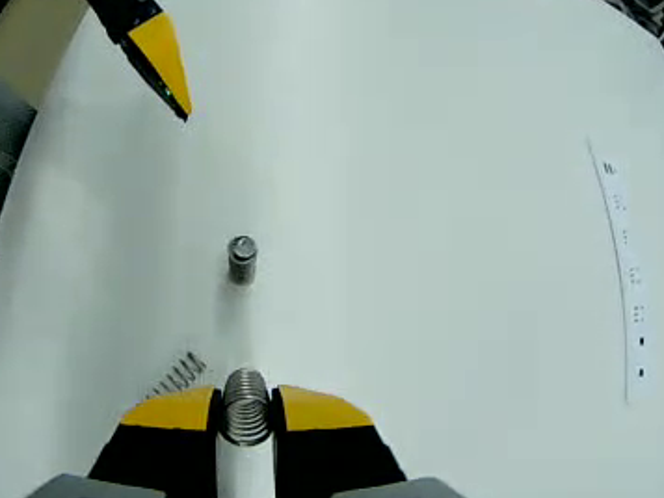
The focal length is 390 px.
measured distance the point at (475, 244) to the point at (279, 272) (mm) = 157
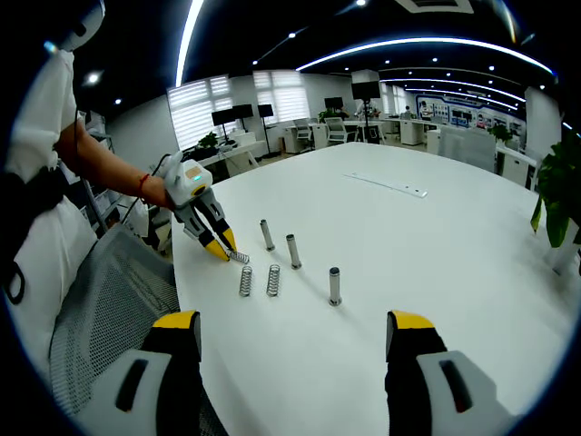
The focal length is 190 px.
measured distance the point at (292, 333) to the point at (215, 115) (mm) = 4743
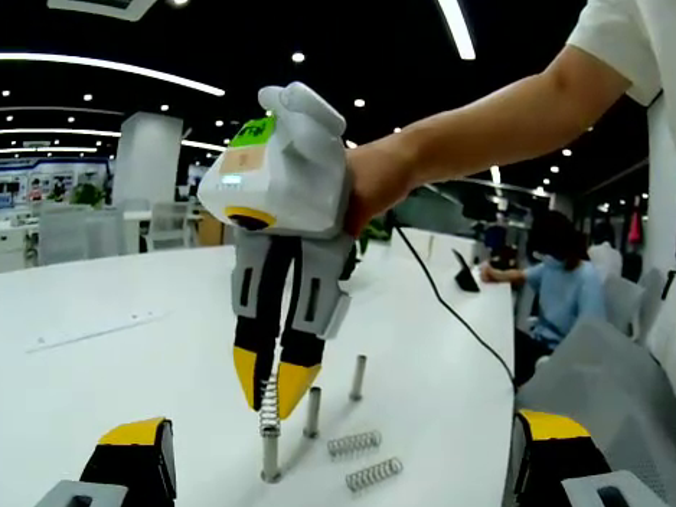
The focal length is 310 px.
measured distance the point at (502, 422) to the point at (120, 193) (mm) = 6026
